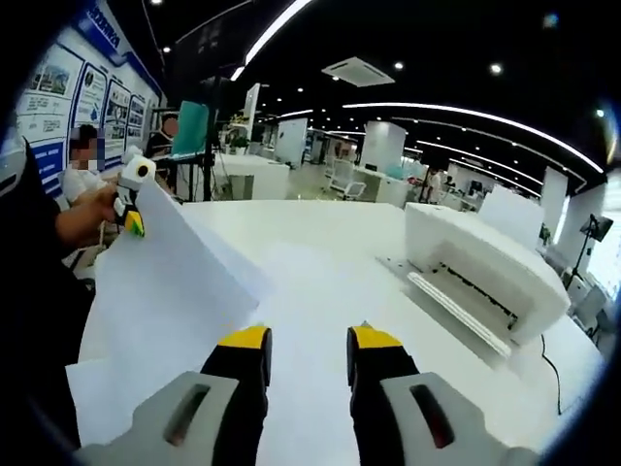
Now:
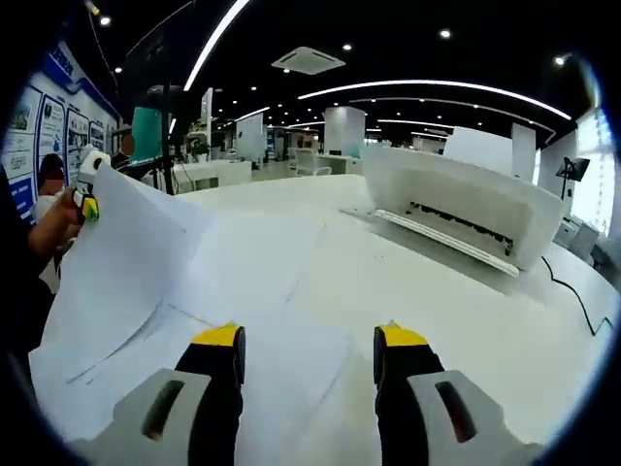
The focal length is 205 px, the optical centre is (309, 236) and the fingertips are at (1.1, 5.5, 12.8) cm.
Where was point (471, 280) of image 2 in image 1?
[469, 352]
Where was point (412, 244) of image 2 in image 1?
[432, 310]
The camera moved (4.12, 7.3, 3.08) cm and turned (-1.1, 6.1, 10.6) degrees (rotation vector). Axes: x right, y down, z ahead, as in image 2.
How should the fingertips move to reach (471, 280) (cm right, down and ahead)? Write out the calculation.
Same point in image 1: (469, 352)
Lens distortion: too large to triangulate
Depth by eye ≈ 20.3 cm
Right of the camera ≈ 21.4 cm
Down from the camera ≈ 5.8 cm
Offset = (right, down, depth) - fingertips = (21.4, 5.8, 20.3) - (1.1, 5.5, 12.8) = (20.3, 0.3, 7.5) cm
If I closed now, would that point be between the fingertips? no
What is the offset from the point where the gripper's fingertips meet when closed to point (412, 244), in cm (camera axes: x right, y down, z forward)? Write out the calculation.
Same point in image 1: (432, 310)
Lens distortion: too large to triangulate
Depth by eye ≈ 29.9 cm
Right of the camera ≈ 16.7 cm
Down from the camera ≈ 1.3 cm
Offset = (right, down, depth) - fingertips = (16.7, 1.3, 29.9) - (1.1, 5.5, 12.8) = (15.6, -4.2, 17.1) cm
If I closed now, would that point be between the fingertips? no
